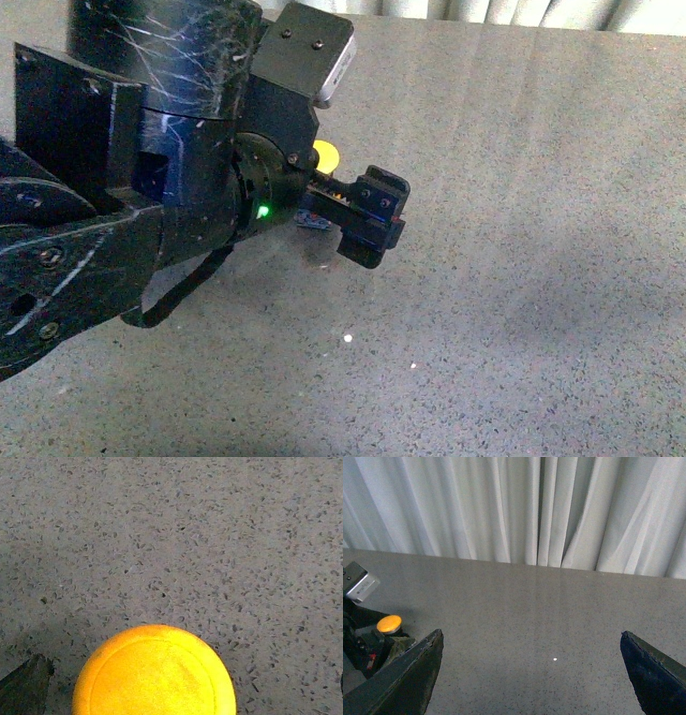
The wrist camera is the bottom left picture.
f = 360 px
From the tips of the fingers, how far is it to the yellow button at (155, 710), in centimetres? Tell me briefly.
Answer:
The yellow button at (155, 710) sits 2.7 centimetres from the gripper's fingertips.
